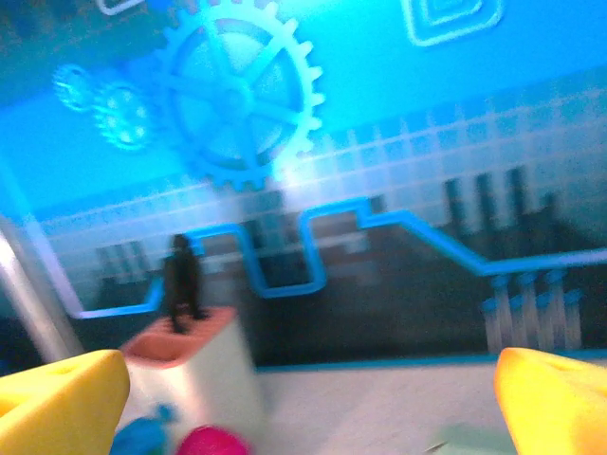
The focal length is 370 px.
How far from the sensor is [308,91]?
1.808ft

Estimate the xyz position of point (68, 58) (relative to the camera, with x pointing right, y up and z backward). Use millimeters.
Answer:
(-405, 297, -629)

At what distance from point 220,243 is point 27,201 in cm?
43.8

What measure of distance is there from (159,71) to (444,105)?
446mm

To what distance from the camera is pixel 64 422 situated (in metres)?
0.07

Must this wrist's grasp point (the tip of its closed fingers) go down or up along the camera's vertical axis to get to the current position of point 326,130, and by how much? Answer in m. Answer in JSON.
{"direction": "up", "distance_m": 0.189}

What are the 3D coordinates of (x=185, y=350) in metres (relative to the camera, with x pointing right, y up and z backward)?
(-0.158, -0.157, -0.489)

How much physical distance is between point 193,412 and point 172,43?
54.0cm

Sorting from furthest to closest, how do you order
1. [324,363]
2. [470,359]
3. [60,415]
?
[324,363]
[470,359]
[60,415]

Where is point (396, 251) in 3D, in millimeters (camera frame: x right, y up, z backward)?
(150, -33, -605)

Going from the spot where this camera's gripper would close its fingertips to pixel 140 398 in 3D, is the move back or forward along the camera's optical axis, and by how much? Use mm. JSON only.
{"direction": "forward", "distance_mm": 412}

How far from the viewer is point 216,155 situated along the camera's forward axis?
0.63 m

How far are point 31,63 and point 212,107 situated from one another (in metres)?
0.35

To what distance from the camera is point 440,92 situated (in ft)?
1.67

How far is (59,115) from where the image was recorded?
0.68 meters

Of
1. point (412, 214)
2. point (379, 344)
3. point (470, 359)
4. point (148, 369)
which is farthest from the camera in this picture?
point (379, 344)

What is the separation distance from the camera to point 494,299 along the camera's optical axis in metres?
0.59

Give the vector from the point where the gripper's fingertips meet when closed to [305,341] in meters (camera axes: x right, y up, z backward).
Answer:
(0.000, -0.177, -0.617)

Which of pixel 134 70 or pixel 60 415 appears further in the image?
pixel 134 70

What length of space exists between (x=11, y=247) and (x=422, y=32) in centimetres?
90.2

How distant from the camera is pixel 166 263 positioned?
491 millimetres

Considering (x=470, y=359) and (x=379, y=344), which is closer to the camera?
(x=470, y=359)

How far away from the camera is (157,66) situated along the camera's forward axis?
596 millimetres

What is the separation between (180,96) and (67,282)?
516 millimetres

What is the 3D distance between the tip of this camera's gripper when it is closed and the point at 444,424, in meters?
0.50

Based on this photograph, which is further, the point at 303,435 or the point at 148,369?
the point at 303,435

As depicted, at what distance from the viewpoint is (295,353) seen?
2.376ft
